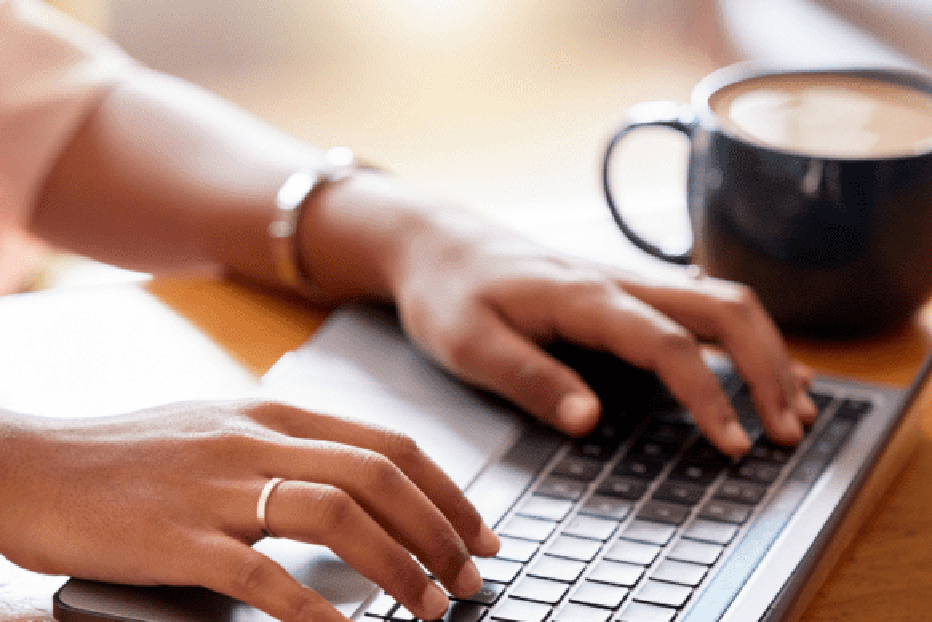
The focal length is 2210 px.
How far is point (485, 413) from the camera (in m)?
0.780
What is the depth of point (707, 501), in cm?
70.4
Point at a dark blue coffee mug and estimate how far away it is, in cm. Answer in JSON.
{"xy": [820, 189], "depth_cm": 81.2}
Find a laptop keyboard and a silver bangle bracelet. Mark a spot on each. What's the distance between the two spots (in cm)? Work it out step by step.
Laptop keyboard: pixel (627, 547), depth ≈ 67.3 cm
Silver bangle bracelet: pixel (294, 213), depth ≈ 88.3 cm
Difference in the image plane ≈ 15.6 cm
Depth difference = 88.3 - 67.3 = 21.0 cm
Total distance = √(difference in the image plane² + depth difference²) = √(15.6² + 21.0²) = 26.2 cm
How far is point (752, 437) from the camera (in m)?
0.749
